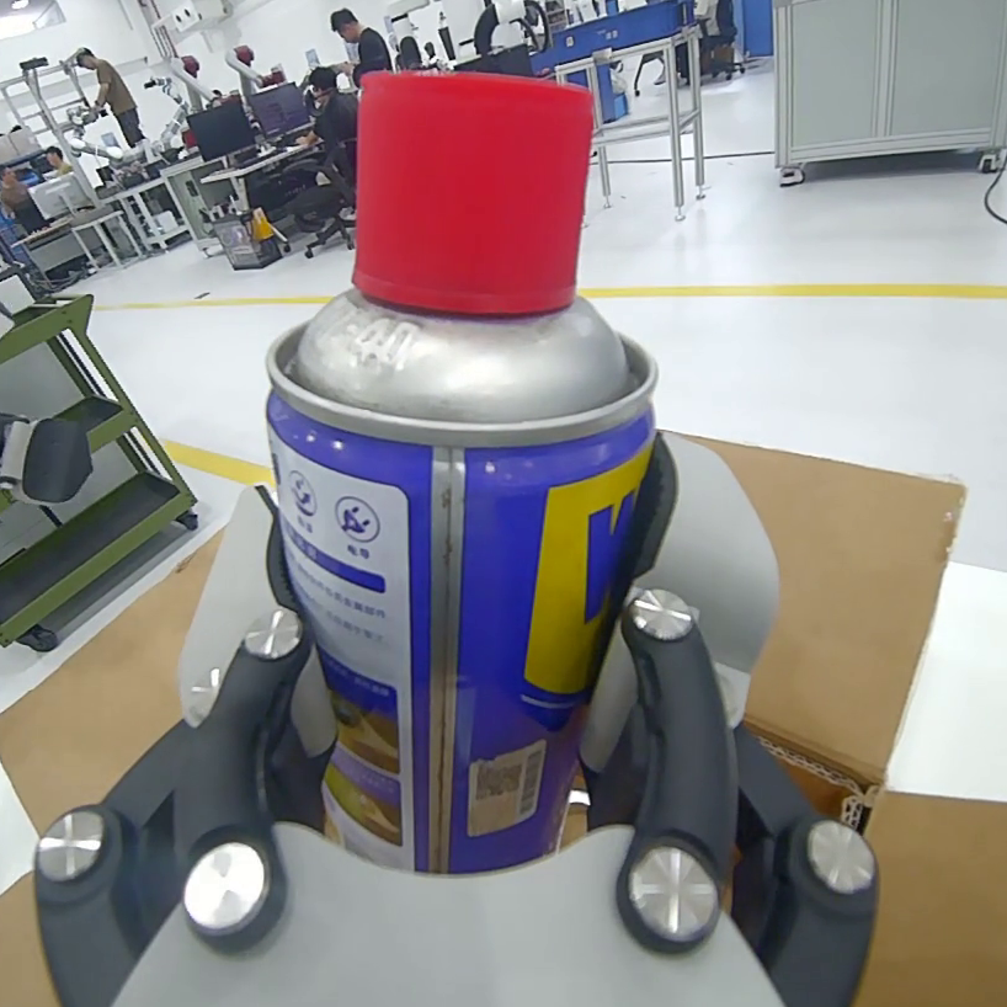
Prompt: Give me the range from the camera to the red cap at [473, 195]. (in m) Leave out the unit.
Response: 0.073

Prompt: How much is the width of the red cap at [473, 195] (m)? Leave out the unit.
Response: 0.031

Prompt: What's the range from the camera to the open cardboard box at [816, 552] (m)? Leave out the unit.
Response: 0.244

